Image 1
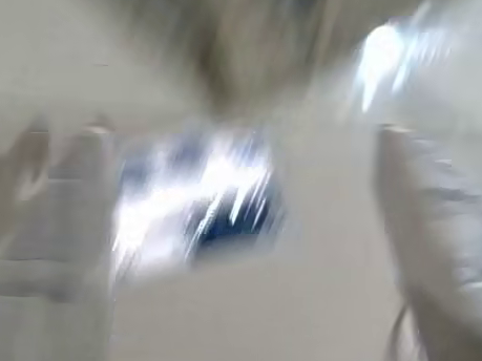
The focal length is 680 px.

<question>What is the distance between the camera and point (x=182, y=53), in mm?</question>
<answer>351 mm</answer>
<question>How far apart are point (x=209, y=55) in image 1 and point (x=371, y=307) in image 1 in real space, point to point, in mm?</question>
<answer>315 mm</answer>
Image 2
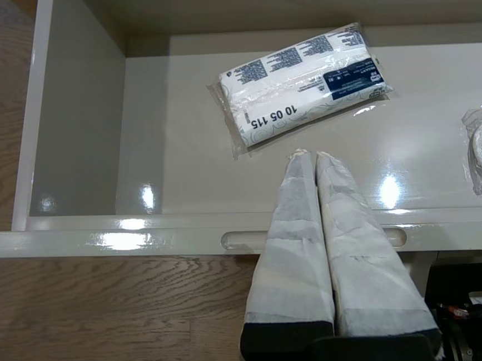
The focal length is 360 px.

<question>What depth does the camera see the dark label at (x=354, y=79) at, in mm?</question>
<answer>425 mm</answer>
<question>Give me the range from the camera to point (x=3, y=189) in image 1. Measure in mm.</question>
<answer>534 mm</answer>
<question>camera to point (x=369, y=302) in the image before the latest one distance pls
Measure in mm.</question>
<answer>581 mm</answer>
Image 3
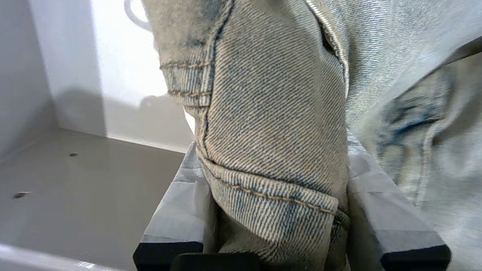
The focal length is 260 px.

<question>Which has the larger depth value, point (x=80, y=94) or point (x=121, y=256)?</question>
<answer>point (x=80, y=94)</answer>
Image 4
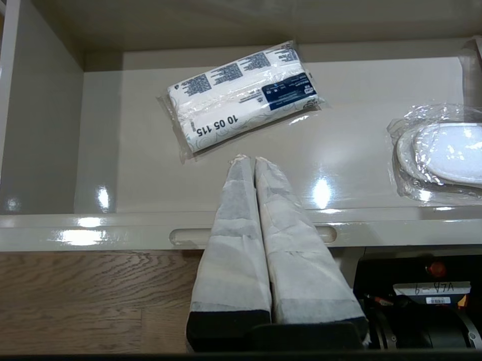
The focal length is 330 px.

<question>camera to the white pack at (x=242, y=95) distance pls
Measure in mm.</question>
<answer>439 mm</answer>
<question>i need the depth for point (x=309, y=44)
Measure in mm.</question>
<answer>500 mm</answer>
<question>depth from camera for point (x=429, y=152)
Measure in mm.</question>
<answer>438 mm</answer>
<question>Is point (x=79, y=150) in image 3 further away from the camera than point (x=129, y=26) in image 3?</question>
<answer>yes</answer>
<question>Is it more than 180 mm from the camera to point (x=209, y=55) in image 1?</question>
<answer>yes</answer>
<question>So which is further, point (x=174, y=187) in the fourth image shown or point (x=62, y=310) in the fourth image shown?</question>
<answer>point (x=62, y=310) in the fourth image shown</answer>
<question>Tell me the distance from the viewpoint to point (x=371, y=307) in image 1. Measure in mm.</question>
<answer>582 mm</answer>
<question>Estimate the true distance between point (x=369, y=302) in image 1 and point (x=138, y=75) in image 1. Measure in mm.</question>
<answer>314 mm</answer>
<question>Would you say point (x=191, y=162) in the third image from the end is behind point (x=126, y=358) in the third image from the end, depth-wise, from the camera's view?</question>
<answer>no</answer>
